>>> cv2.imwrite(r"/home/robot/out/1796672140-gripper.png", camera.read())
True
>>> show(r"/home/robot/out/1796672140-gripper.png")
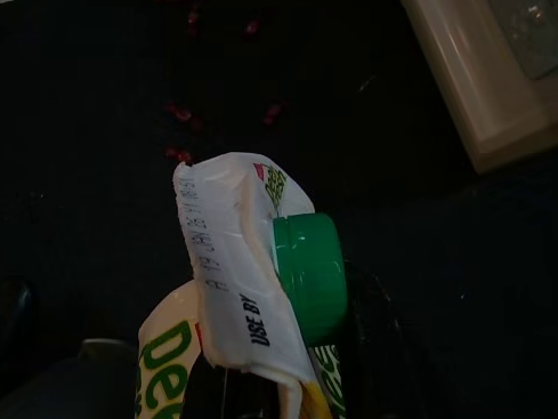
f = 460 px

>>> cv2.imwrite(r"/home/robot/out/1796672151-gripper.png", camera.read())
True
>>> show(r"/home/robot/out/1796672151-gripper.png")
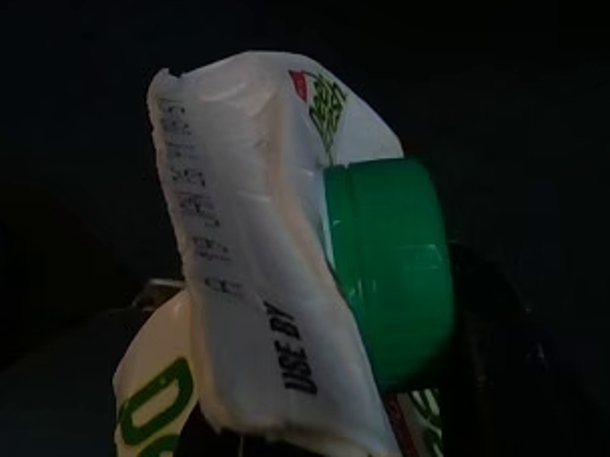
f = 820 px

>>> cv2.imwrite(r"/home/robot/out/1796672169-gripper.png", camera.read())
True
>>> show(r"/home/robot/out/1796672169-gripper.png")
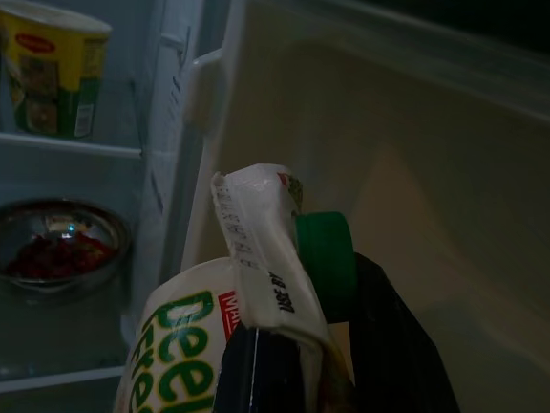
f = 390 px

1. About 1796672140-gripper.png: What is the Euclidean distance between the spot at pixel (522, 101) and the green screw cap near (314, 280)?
0.525 m.
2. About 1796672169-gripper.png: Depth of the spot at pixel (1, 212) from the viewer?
0.462 m.
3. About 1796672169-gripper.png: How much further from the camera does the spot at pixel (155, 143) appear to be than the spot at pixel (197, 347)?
0.235 m.
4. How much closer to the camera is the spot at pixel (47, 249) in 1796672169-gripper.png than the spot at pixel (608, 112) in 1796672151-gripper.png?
0.138 m.
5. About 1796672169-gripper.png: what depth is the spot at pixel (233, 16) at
0.155 m.
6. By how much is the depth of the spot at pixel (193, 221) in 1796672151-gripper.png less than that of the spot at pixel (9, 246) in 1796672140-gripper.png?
0.561 m.
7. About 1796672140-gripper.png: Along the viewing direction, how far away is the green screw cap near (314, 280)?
0.080 m.
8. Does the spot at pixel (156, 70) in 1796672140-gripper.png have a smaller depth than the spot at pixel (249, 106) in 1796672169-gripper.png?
No.
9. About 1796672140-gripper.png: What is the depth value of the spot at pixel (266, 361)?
0.065 m.
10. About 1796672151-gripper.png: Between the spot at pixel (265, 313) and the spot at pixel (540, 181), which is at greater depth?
The spot at pixel (540, 181).
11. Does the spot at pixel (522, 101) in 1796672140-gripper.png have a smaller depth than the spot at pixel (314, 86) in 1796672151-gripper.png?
No.
